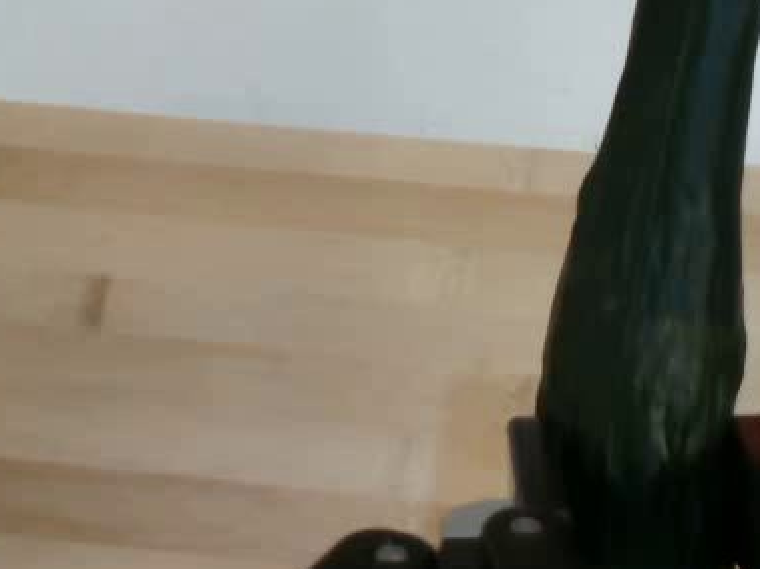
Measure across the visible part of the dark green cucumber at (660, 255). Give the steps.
Actual size ≈ 2.5 cm
Edge pixels: (568, 251), (741, 260)
Size in pixels = √((741 - 568)² + (260 - 251)²) = 173 px
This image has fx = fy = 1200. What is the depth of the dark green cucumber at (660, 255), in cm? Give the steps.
Depth = focal length × actual size / size in pixels = 1200 × 2.5 / 173 = 17.3 cm
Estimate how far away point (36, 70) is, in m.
0.496
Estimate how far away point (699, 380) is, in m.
0.171
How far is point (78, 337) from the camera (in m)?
0.425
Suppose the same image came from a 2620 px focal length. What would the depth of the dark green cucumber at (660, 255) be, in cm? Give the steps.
Depth = focal length × actual size / size in pixels = 2620 × 2.5 / 173 = 37.9 cm
